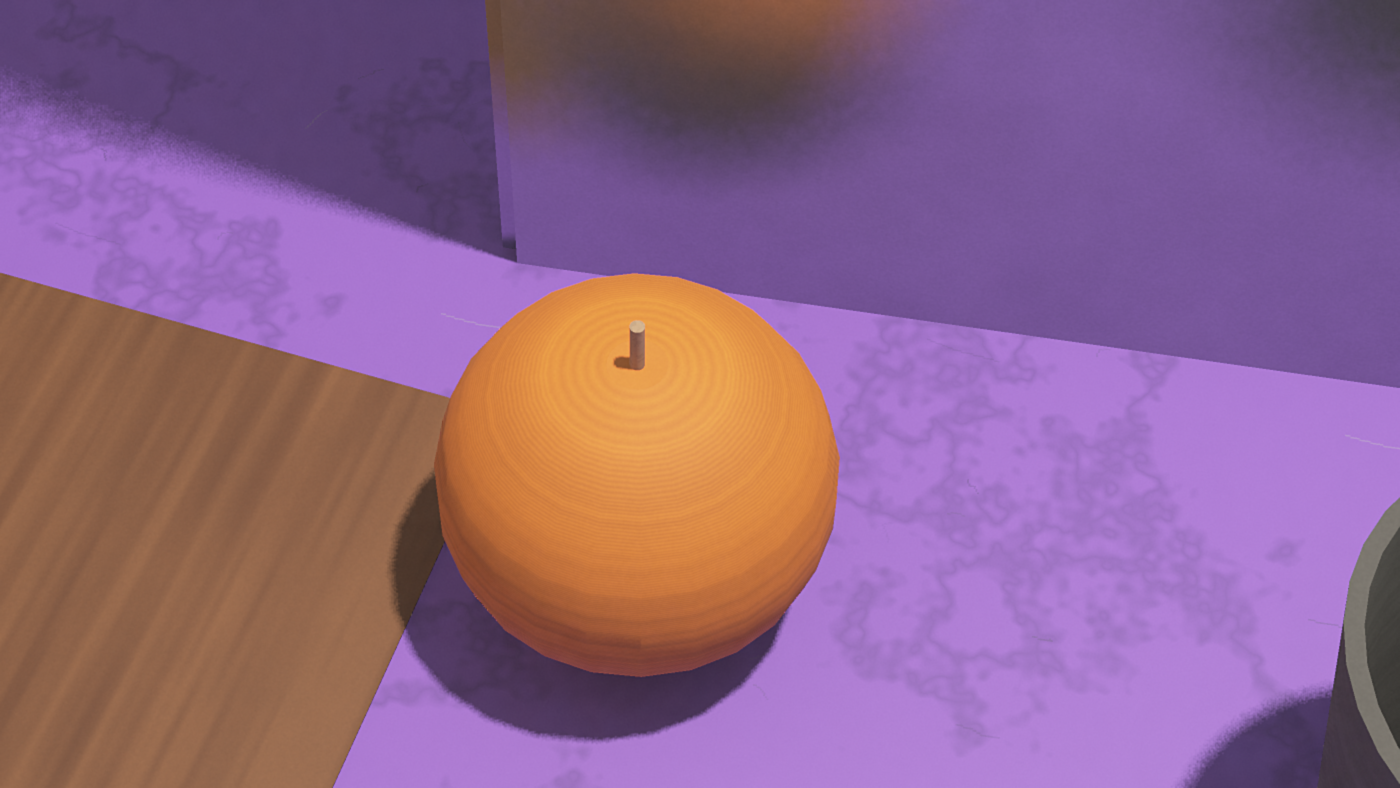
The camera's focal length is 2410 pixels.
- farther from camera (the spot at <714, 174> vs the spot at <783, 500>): spot at <714, 174>
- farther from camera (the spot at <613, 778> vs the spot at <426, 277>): spot at <426, 277>
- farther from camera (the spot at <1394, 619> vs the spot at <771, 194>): spot at <771, 194>
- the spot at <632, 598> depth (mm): 388
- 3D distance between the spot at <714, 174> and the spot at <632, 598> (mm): 100
